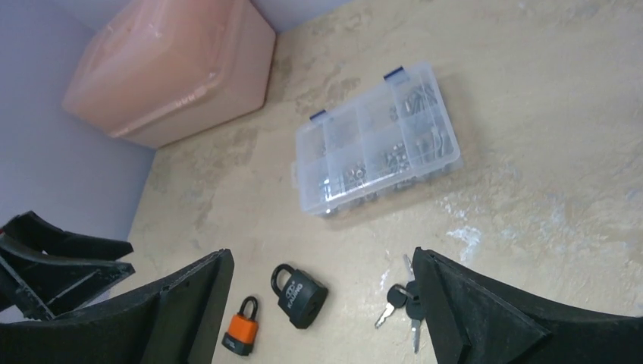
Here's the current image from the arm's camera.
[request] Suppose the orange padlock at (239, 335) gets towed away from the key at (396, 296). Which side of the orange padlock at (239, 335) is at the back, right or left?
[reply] right
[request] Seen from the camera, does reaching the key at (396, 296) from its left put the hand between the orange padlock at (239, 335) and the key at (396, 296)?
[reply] yes
